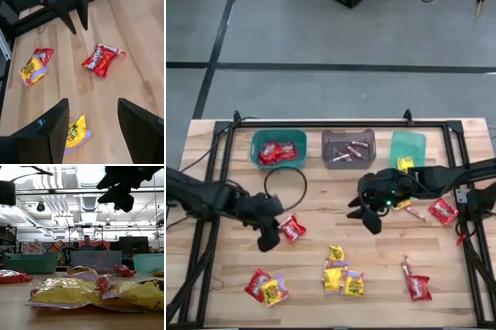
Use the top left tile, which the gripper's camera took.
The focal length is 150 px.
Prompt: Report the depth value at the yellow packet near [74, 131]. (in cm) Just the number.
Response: 27.5

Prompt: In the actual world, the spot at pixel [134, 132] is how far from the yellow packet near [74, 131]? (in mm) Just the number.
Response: 209

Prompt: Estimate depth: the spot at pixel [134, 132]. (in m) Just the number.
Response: 0.081

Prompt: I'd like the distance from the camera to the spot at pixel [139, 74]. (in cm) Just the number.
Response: 30.6

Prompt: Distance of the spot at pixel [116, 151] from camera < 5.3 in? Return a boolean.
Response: False

